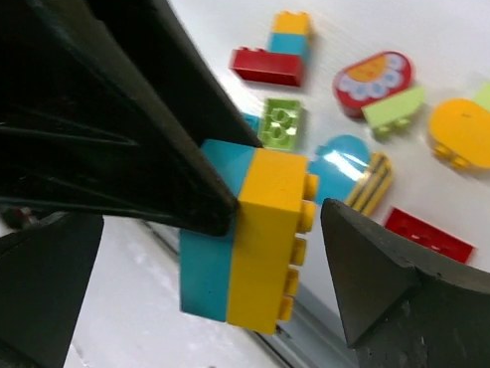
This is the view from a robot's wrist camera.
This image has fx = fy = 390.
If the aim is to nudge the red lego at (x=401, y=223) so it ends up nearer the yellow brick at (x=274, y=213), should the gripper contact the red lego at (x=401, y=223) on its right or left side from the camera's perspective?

right

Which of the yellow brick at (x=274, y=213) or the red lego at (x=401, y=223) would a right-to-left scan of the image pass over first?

the red lego

